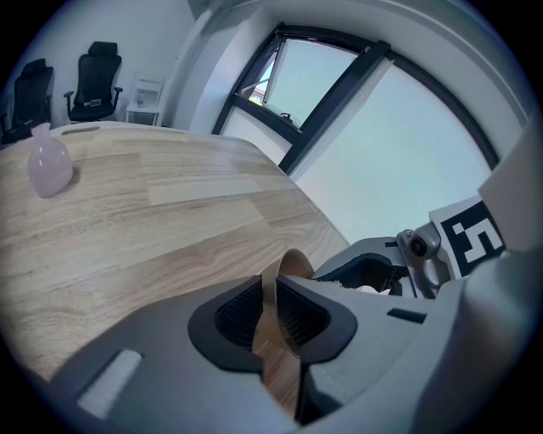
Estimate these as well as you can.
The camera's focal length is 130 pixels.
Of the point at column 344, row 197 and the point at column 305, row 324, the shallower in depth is the point at column 305, row 324.
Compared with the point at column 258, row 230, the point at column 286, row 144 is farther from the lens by 23.8 inches.
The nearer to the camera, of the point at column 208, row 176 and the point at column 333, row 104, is the point at column 208, row 176.
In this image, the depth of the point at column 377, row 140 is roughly 21.6 inches.
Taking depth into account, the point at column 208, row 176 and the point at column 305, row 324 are 11.3 inches apart.
